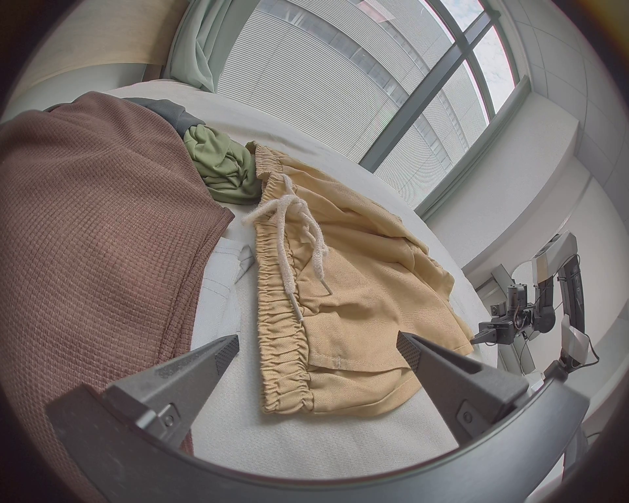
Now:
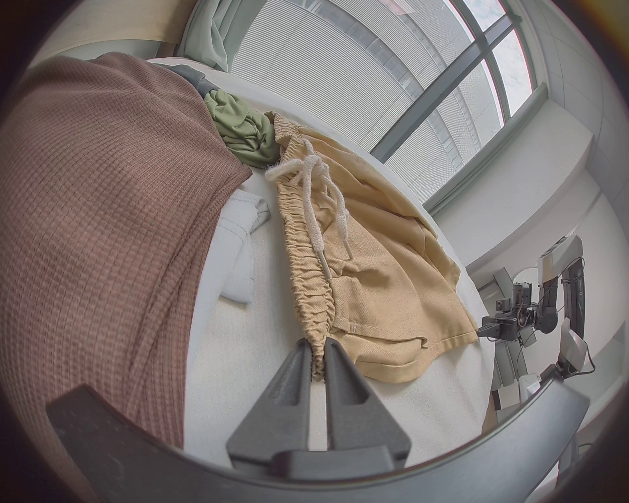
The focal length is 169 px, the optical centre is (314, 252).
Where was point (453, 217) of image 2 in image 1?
[447, 218]
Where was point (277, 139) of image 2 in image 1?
[258, 175]
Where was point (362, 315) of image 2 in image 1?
[344, 350]
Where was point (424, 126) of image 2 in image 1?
[411, 130]
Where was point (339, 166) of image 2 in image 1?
[320, 197]
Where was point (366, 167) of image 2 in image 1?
[348, 195]
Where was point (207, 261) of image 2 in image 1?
[195, 324]
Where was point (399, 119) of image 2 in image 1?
[386, 126]
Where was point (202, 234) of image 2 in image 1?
[187, 303]
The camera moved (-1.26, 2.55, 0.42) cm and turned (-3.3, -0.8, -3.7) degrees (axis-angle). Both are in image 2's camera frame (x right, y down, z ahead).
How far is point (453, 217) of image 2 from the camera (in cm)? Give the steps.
Same point in image 1: (447, 218)
Lens distortion: too large to triangulate
Estimated depth ≈ 155.0 cm
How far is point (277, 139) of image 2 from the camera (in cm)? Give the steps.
Same point in image 1: (258, 175)
Lens distortion: too large to triangulate
Estimated depth ≈ 15.0 cm
